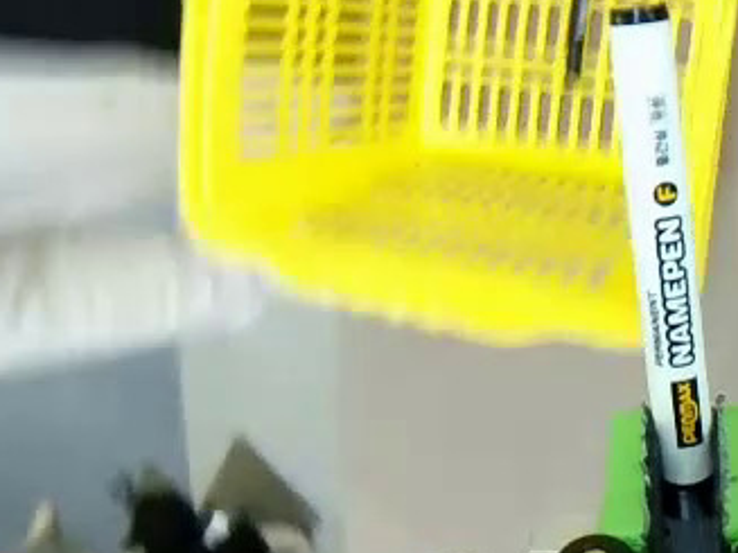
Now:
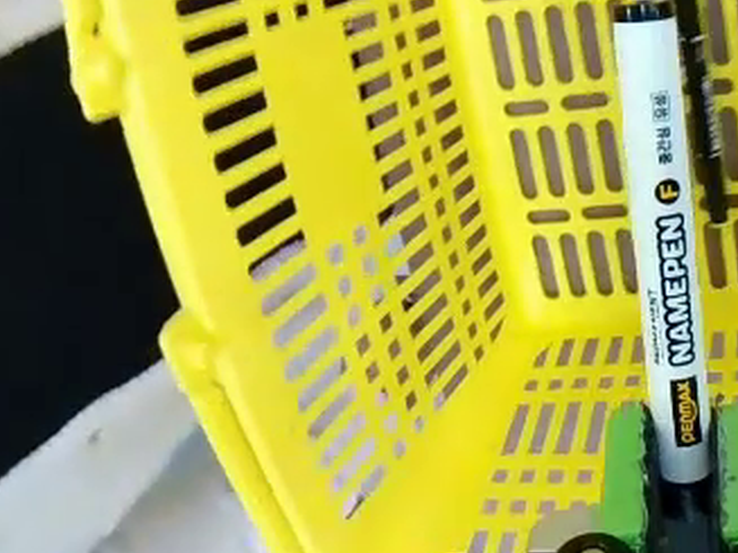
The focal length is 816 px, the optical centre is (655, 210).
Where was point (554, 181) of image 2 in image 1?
[469, 42]
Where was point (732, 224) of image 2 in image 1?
[580, 99]
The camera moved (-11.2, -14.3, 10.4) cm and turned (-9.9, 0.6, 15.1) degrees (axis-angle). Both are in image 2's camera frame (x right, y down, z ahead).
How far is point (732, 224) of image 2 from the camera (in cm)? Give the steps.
Same point in image 1: (580, 99)
Lens distortion: small
With the camera's turn undone = (580, 99) rotated by (9.9, -0.6, -15.1) degrees = (522, -22)
Parallax in y = -22 − 224 = -246 px
Pixels from centre = -22 − 210 = -232 px
Depth = (focal length × move down − pixels from centre × move ahead) / parallax = (816 × (-14.3) − (-232) × 10.4) / (-246) = (-11668.8 − (-2412.8)) / (-246) = -9256 / (-246) = 37.6 cm
